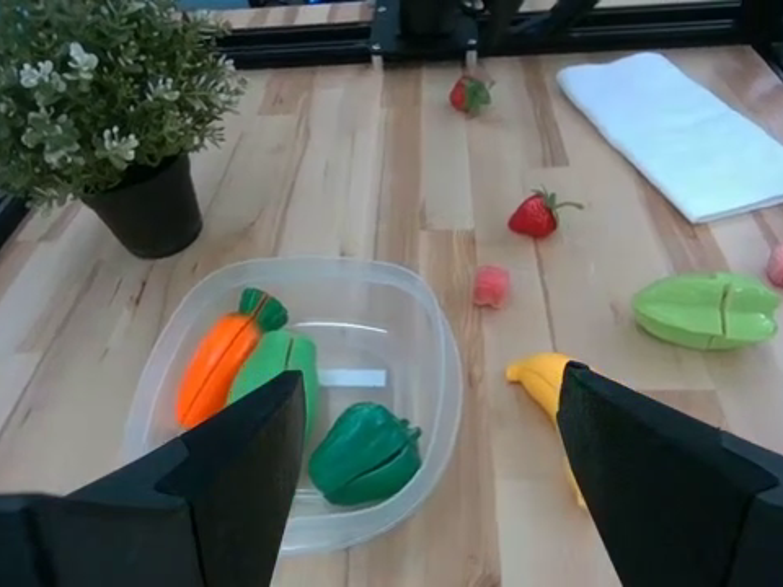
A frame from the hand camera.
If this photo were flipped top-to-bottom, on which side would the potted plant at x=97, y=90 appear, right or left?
left
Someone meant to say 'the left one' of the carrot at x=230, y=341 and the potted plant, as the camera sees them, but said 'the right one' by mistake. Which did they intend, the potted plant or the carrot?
the potted plant
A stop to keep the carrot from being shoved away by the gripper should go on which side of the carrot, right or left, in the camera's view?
left
